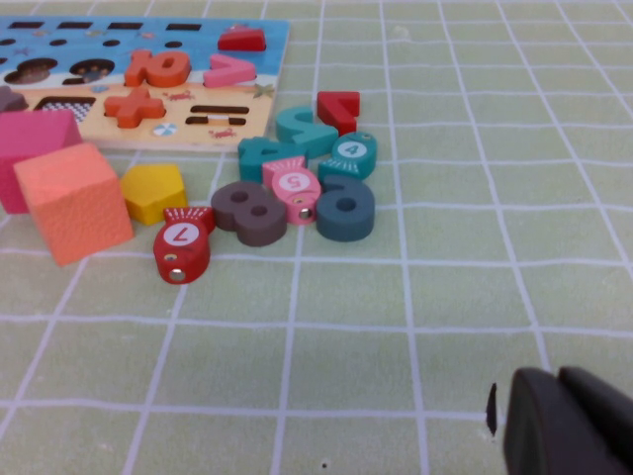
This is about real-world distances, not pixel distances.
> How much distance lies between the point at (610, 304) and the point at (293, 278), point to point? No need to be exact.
0.15 metres
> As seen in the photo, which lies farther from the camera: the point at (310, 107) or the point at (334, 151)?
the point at (310, 107)
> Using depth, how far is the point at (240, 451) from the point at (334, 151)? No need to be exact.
0.18 metres
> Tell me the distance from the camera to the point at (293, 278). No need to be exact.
0.28 metres
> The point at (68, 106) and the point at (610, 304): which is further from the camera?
the point at (68, 106)
